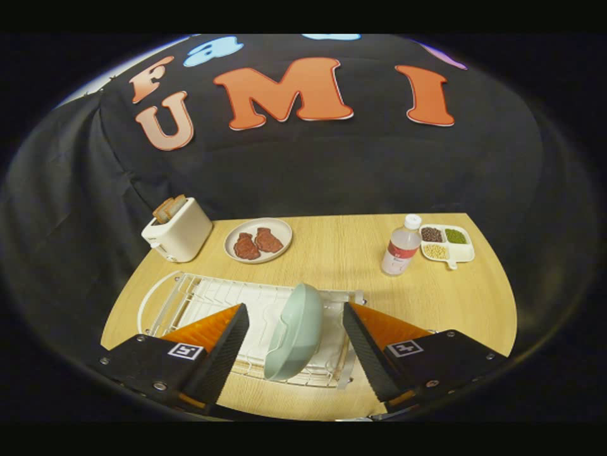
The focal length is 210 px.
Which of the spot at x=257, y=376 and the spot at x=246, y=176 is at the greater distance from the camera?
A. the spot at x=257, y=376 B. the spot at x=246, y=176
B.
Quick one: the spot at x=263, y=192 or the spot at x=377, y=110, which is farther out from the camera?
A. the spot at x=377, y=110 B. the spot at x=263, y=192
B.
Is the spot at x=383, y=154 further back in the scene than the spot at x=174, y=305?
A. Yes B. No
A.
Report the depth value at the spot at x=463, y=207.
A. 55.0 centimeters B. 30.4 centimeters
A.
